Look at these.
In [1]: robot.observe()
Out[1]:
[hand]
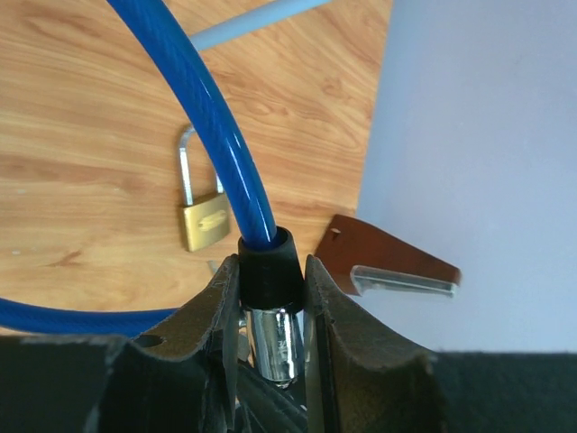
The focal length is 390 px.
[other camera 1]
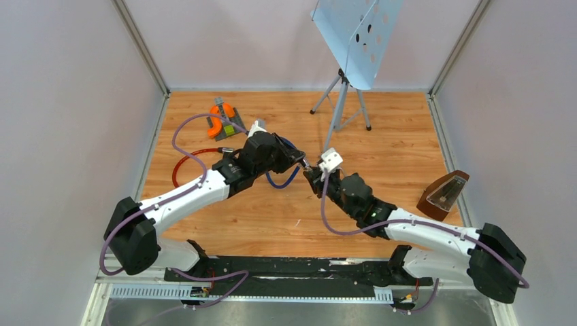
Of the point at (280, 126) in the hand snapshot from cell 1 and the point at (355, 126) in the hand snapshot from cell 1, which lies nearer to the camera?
The point at (280, 126) in the hand snapshot from cell 1.
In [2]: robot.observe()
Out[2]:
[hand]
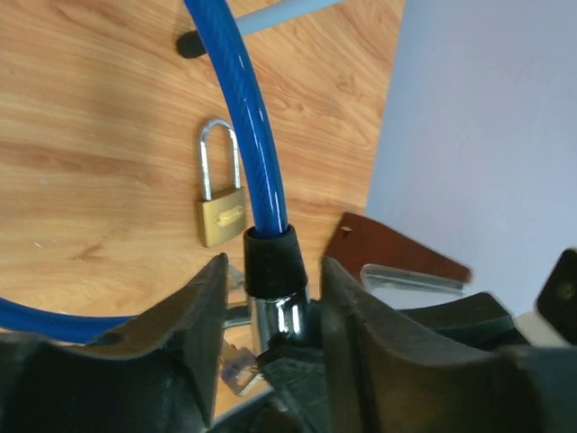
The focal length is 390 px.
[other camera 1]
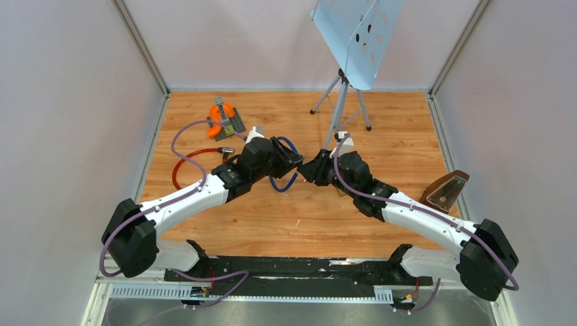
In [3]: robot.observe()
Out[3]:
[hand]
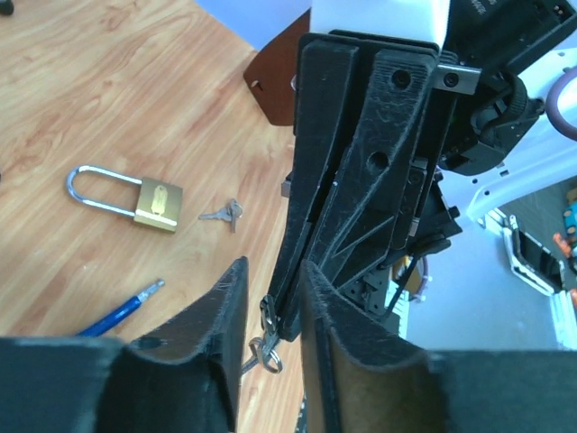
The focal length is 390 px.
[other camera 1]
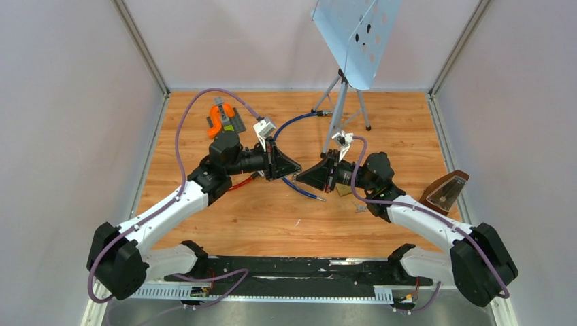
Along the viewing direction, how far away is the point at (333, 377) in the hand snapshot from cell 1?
0.074 m.
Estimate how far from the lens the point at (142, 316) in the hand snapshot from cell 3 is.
0.361 m.
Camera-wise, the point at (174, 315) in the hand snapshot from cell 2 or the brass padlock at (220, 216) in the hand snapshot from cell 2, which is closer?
The point at (174, 315) in the hand snapshot from cell 2.
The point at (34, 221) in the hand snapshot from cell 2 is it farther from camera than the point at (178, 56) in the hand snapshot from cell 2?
No.
